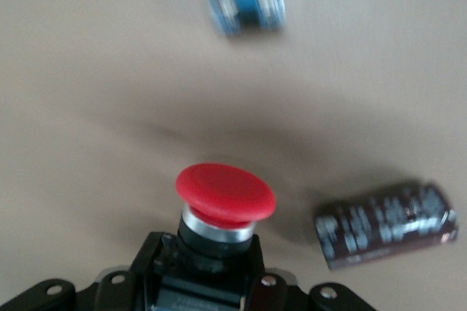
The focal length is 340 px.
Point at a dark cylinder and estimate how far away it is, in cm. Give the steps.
Location: (385, 227)
Edge pixels: (318, 237), (451, 206)
Size in pixels = sqrt((451 - 318)**2 + (237 - 206)**2) = 137 px
Physical size ~ 6.1 cm
Distance from the camera = focal length * physical size / size in pixels = 340 * 6.1 / 137 = 15.1 cm
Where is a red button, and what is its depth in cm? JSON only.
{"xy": [225, 193], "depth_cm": 12.3}
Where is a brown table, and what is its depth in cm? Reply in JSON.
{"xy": [49, 75], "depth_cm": 18.7}
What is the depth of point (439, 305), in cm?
19.1
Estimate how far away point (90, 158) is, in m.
0.195
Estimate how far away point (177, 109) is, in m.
0.182
